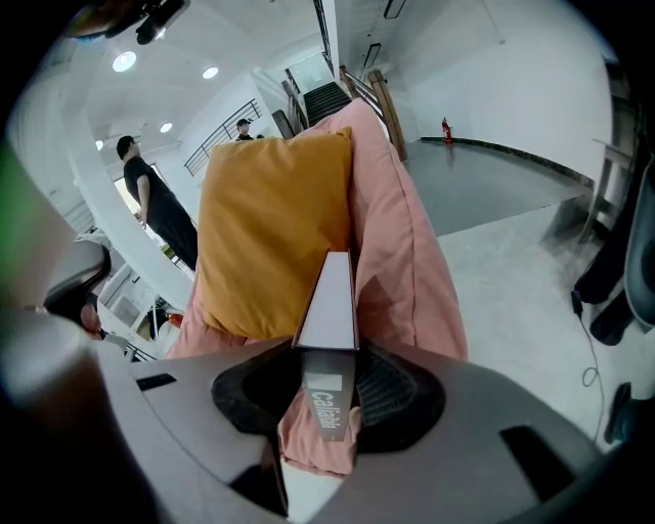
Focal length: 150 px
From the viewpoint of this photo, the point at (305,362) is 0.078 m away.
The nearer to the camera, of the point at (297,234) and the point at (383,285), is the point at (383,285).
The distance of the point at (304,209) from the point at (192,338) is about 0.428 m.
